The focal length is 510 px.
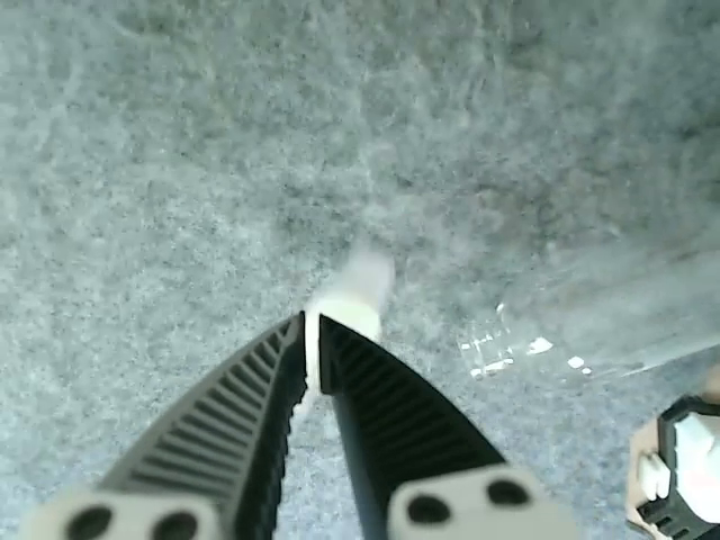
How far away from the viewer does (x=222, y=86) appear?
162 mm

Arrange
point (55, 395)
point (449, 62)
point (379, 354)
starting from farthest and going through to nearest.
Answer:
point (55, 395)
point (449, 62)
point (379, 354)

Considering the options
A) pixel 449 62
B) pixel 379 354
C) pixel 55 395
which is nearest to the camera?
pixel 379 354

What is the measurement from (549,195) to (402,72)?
0.067m

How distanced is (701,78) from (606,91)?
31mm

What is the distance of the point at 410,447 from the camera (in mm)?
90

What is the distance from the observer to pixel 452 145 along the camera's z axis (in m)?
0.171

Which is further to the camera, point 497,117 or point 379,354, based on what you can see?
point 497,117

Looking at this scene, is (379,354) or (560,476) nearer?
(379,354)

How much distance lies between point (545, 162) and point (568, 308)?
2.36 inches

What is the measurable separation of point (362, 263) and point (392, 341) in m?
0.036

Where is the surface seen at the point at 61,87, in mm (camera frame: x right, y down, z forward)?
(-94, -59, 161)

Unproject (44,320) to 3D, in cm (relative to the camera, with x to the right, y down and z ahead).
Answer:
(-12.0, 1.8, 19.4)

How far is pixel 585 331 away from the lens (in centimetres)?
20.3

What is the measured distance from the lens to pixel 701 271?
0.193 meters

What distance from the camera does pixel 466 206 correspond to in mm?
180

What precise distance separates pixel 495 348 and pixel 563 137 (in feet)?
0.276

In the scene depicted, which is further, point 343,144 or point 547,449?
point 547,449

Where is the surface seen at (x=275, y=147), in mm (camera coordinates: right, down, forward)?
(-28, -42, 170)

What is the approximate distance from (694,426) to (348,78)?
0.647 ft

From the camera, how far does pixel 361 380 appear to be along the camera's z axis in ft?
0.353

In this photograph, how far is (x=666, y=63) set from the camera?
163mm

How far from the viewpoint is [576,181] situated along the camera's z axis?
0.583 ft
